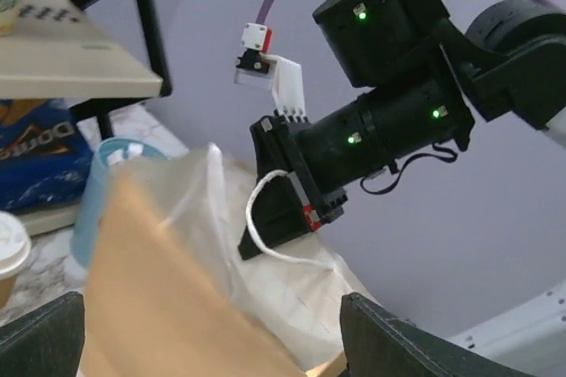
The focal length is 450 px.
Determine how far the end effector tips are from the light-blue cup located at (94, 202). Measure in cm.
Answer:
~43.1 cm.
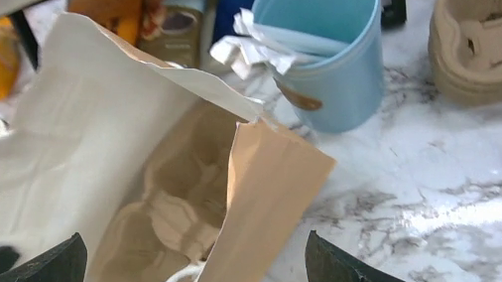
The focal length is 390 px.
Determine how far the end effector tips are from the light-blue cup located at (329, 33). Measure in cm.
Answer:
~32.9 cm.
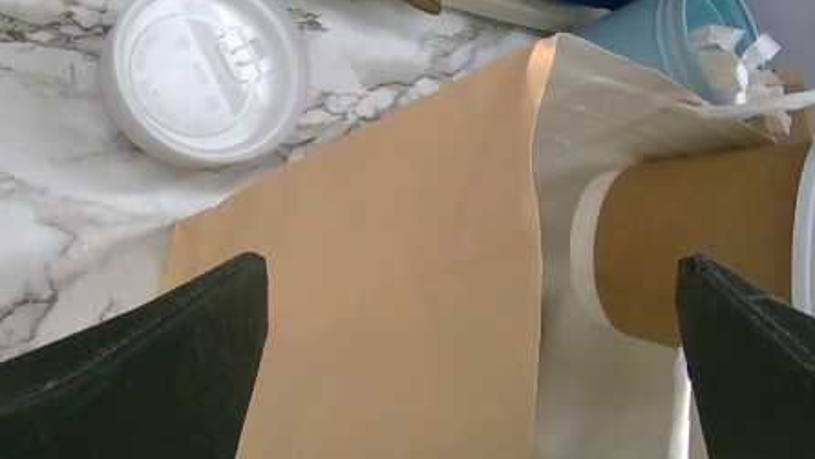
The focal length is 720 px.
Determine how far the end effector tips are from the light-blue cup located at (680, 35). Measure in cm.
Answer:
~34.2 cm.
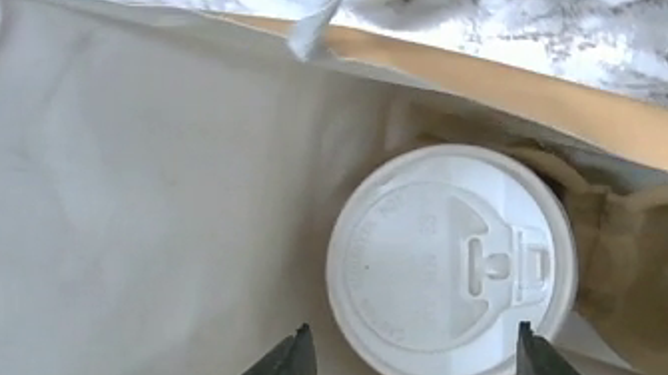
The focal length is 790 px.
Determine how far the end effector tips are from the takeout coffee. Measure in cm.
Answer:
~12.5 cm.
